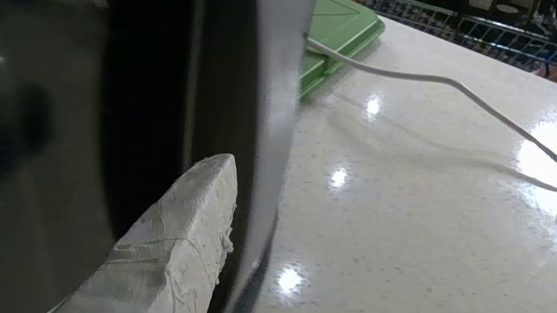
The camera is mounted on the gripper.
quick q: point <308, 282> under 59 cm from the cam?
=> yes
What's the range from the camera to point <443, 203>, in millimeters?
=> roughly 440 mm
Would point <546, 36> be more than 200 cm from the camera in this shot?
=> no
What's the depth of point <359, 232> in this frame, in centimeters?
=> roughly 39.7 cm
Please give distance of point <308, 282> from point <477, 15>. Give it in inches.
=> roughly 40.5 in
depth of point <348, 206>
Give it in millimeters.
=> roughly 421 mm
